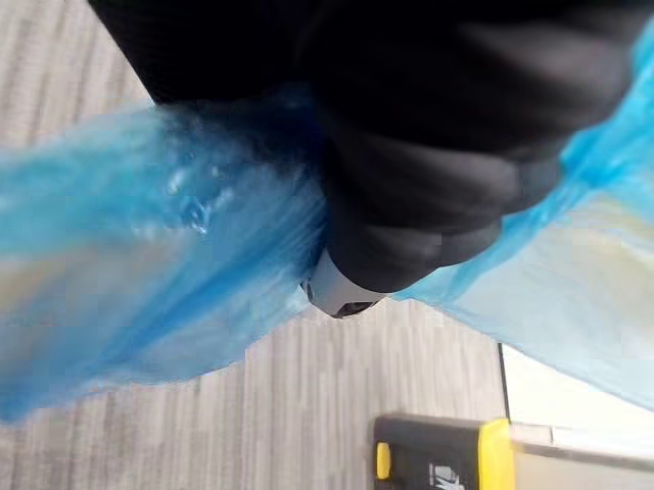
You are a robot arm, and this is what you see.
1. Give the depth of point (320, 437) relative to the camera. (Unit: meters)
0.934 metres
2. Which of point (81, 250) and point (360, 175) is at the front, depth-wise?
point (360, 175)
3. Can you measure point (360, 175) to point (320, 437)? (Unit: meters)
1.046 metres
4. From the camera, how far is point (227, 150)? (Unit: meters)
0.090 metres
